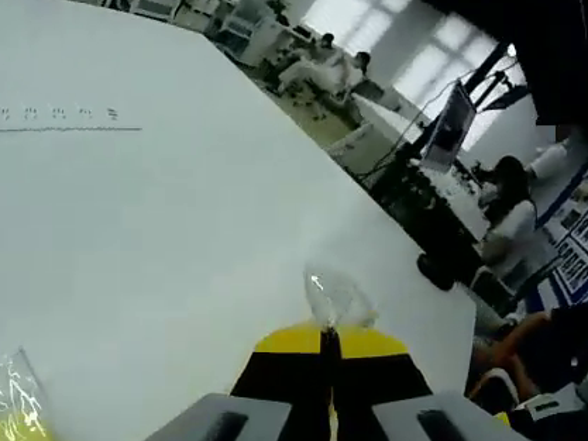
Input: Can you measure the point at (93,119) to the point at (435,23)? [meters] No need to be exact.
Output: Just about 5.06 meters.
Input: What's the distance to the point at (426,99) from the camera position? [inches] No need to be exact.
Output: I'd estimate 156 inches.
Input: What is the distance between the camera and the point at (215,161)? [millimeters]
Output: 419 millimeters from the camera.
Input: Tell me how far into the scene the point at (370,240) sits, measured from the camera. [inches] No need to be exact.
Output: About 20 inches from the camera.
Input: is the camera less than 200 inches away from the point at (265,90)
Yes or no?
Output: Yes.
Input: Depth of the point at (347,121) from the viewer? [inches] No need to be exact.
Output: Looks like 173 inches.
